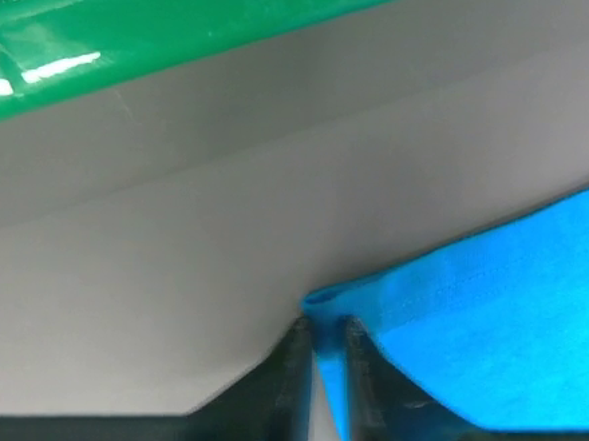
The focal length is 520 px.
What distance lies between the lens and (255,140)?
13.2 cm

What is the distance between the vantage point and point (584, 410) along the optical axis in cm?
18.0

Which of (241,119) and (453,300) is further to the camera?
(453,300)

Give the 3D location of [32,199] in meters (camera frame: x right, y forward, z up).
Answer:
(-0.062, 0.127, 0.005)

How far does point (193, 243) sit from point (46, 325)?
4.4cm

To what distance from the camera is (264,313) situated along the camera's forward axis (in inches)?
5.80

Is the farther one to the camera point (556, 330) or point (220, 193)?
point (556, 330)

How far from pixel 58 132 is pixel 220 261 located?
4.9 centimetres

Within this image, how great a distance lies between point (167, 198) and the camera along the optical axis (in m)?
0.133

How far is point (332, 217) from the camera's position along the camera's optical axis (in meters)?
0.142

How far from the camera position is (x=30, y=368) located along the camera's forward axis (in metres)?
0.140

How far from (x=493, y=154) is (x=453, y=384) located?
0.246 feet

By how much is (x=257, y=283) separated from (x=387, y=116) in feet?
0.186

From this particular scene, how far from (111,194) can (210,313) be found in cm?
4.1

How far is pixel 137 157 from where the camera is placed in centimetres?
12.9

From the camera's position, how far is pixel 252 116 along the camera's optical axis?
5.14 inches

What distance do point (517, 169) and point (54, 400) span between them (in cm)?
14.6

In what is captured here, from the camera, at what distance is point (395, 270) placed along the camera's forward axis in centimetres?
14.9

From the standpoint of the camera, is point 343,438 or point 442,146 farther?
point 343,438

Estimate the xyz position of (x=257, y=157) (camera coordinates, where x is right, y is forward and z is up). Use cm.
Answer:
(-0.9, 13.4, 1.6)

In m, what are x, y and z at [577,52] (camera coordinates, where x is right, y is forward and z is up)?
(0.077, 0.140, 0.046)
